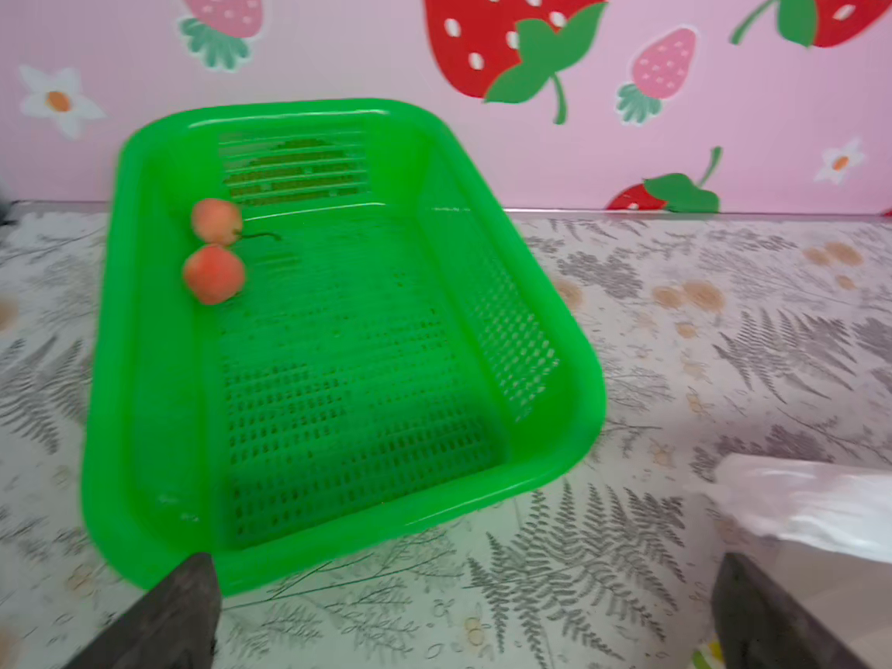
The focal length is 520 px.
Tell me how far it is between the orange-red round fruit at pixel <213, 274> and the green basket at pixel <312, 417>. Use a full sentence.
The segment joining the orange-red round fruit at pixel <213, 274> and the green basket at pixel <312, 417> has a length of 13.3 centimeters.
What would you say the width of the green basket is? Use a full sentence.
The green basket measures 26.3 centimeters across.
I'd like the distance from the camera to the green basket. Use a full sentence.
Along the camera's viewing axis, the green basket is 36.7 centimeters out.
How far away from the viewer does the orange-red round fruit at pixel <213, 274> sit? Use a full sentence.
The distance between the camera and the orange-red round fruit at pixel <213, 274> comes out to 40.3 centimeters.
